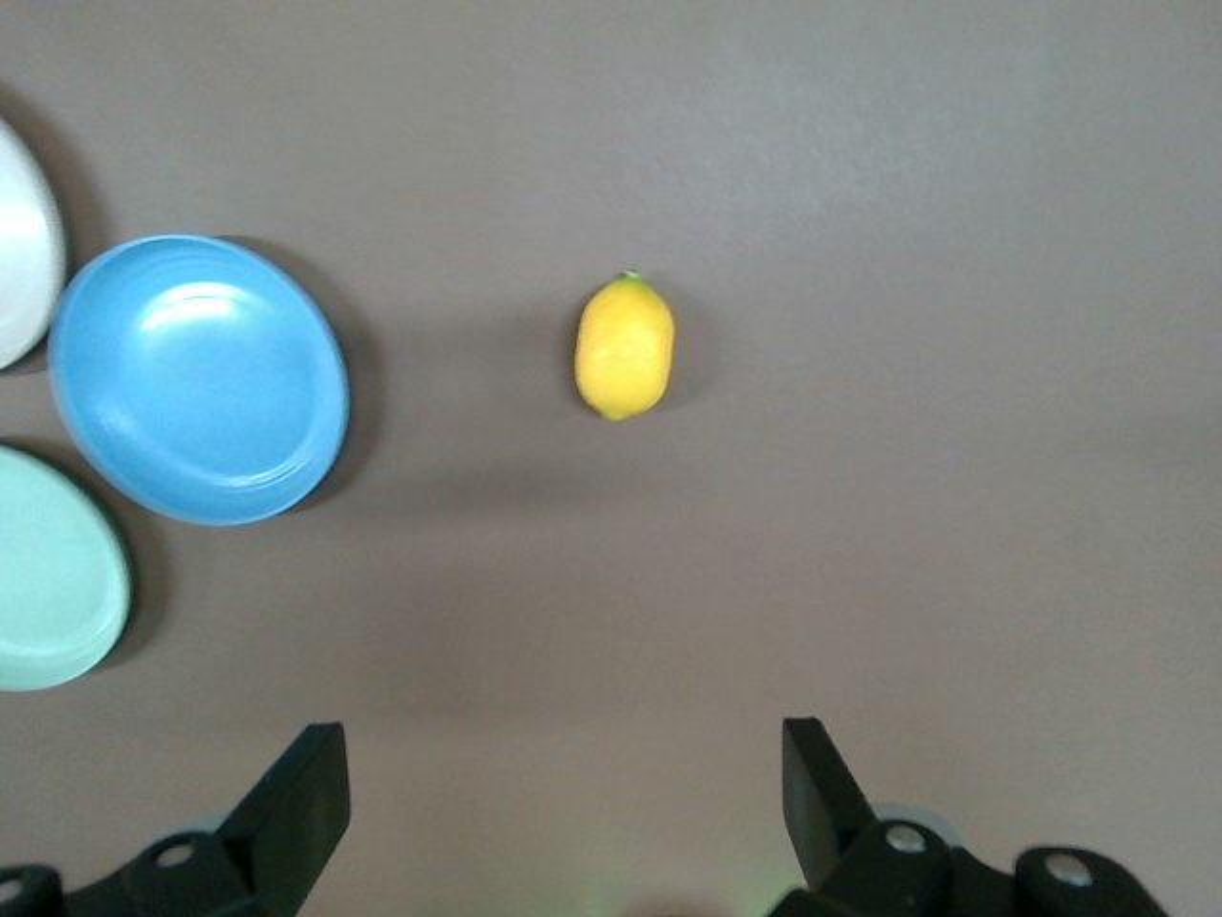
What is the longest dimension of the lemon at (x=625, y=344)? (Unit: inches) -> 3.8 inches
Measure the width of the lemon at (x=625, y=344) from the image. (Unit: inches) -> 2.3 inches
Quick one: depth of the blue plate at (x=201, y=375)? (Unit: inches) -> 20.5 inches
